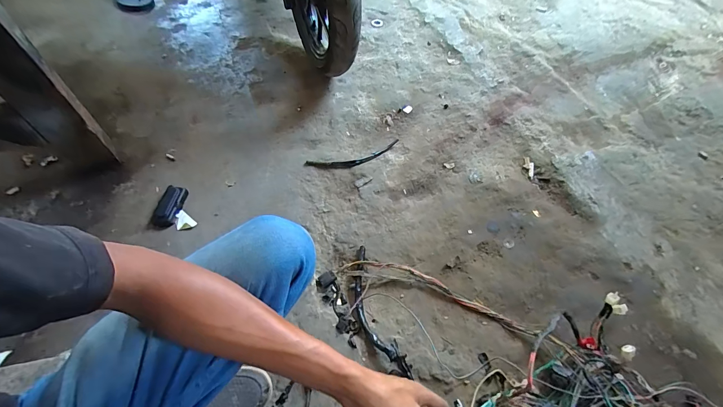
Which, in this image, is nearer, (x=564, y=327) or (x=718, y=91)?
(x=564, y=327)

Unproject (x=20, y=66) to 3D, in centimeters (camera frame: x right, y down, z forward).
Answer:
(-63.2, -25.4, 62.2)

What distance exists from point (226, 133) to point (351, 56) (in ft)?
1.380

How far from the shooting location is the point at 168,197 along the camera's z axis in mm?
830

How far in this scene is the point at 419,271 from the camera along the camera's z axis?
78.0 cm

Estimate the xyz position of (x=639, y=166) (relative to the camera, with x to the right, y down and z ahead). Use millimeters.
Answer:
(793, -107, 959)

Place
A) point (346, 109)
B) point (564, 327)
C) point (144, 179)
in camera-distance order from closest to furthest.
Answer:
point (564, 327)
point (144, 179)
point (346, 109)

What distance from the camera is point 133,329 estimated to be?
1.299 feet

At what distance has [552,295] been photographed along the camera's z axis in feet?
2.506

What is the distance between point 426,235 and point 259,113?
62.7cm

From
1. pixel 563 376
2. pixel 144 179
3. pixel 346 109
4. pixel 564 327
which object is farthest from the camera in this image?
pixel 346 109

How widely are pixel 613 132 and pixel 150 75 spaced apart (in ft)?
4.869

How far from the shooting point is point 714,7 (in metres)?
1.426

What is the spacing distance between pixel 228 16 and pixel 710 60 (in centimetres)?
176.9

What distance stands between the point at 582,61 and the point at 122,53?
163.4 cm

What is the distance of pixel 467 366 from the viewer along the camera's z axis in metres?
0.680

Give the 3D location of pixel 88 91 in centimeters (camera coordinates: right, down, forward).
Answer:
(-86.6, -35.5, 106.5)

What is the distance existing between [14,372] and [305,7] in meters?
1.057

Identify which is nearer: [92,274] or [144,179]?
[92,274]

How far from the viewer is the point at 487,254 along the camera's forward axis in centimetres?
82.4

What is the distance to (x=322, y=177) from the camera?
90.9 centimetres

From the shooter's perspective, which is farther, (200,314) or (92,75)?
(92,75)

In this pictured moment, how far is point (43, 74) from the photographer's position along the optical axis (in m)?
0.652
